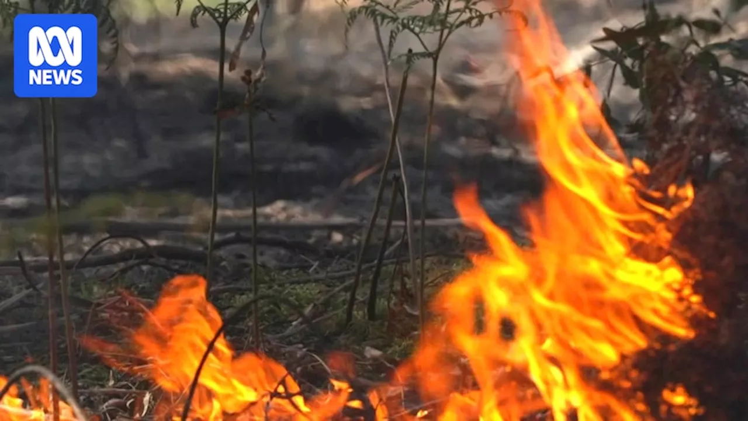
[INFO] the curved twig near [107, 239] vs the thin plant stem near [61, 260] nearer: The thin plant stem
